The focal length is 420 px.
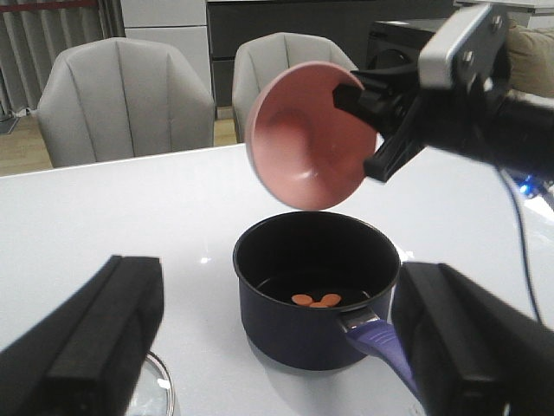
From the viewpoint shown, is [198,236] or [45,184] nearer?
[198,236]

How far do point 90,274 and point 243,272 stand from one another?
22.1 cm

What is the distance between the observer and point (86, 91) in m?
1.25

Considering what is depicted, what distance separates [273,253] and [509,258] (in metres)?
0.32

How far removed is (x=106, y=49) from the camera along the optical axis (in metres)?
1.28

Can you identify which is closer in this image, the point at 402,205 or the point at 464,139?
the point at 464,139

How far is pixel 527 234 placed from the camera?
0.62 m

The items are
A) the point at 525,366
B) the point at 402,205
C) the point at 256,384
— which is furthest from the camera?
the point at 402,205

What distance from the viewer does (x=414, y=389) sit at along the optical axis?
0.29 m

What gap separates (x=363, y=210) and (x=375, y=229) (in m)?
0.22

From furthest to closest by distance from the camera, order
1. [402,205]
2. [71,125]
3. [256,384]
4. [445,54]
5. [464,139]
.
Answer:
[71,125], [402,205], [256,384], [464,139], [445,54]

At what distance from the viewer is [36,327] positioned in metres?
0.08

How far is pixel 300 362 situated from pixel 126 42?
1195mm

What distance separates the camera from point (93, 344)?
0.08 meters

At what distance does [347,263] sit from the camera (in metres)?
0.51

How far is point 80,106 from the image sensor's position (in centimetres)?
123.7

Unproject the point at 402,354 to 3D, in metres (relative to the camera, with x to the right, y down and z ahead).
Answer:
(0.090, 0.120, 0.308)

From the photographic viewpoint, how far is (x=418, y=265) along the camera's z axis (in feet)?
0.34

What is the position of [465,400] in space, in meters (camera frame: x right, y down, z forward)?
(0.033, 0.037, 0.075)

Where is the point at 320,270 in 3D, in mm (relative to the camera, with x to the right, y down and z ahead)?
(53, 102, 528)

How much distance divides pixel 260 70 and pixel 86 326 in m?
1.36

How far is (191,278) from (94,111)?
36.10 inches

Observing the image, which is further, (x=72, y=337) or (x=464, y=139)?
(x=464, y=139)
